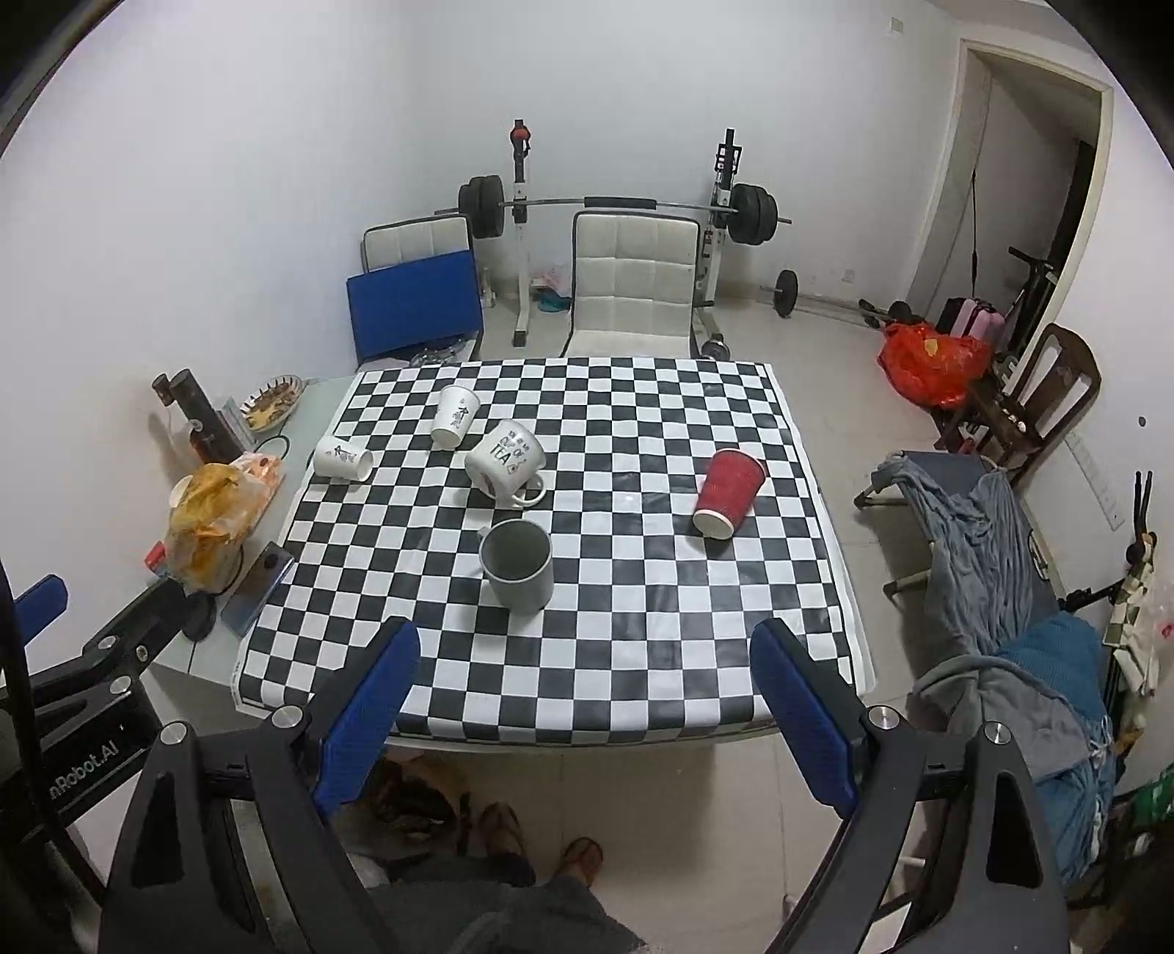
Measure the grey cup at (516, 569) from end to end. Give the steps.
Physical size ≈ 11.8 cm
Endpoints: (512, 519), (520, 612)
Size in the image = √((520 − 512)² + (612 − 519)²) = 93 px
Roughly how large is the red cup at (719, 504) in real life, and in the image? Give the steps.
Physical size ≈ 13.2 cm
Endpoints: (703, 535), (746, 454)
Size in the image = √((746 − 703)² + (535 − 454)²) = 92 px
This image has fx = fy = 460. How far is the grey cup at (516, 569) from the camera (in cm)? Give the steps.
Distance from the camera = focal length × physical size / size in the image = 460 × 11.8 / 93 = 58.4 cm
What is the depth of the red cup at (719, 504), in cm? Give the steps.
Distance from the camera = focal length × physical size / size in the image = 460 × 13.2 / 92 = 66.0 cm
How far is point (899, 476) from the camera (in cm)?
130.8
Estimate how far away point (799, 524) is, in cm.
66.1
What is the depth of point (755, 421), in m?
0.80
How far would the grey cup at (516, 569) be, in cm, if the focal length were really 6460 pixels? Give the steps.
Distance from the camera = focal length × physical size / size in the image = 6460 × 11.8 / 93 = 819.7 cm
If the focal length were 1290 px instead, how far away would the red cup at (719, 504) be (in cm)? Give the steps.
Distance from the camera = focal length × physical size / size in the image = 1290 × 13.2 / 92 = 185.1 cm
